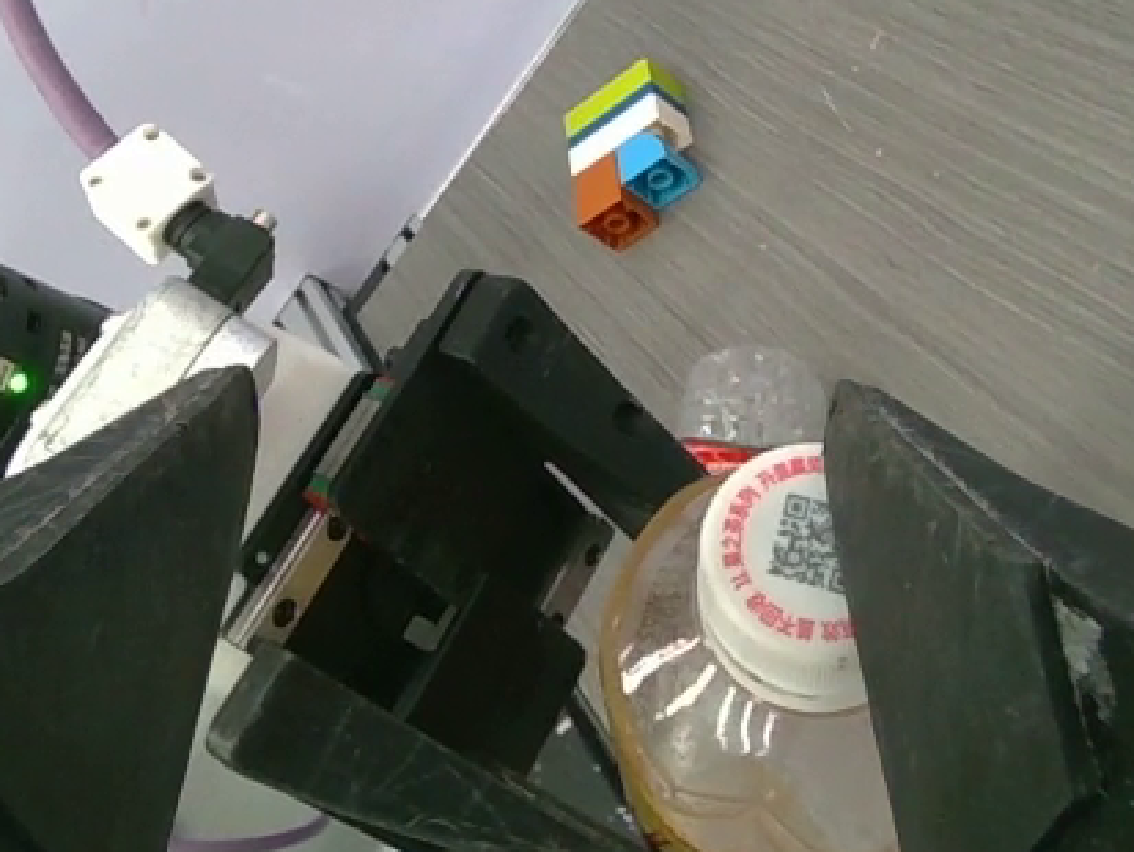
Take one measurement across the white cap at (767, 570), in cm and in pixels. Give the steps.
Real size ≈ 3.0 cm
Edge pixels: (749, 464), (791, 707)
Size in the image = √((791 - 749)² + (707 - 464)²) = 247 px
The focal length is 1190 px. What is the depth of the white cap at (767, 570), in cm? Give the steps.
Distance = focal length × real size / size in the image = 1190 × 3.0 / 247 = 14.5 cm
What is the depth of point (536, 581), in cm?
28.5
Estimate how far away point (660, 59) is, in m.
0.72
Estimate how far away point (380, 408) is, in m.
0.25
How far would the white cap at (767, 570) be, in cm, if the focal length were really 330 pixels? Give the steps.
Distance = focal length × real size / size in the image = 330 × 3.0 / 247 = 4.0 cm
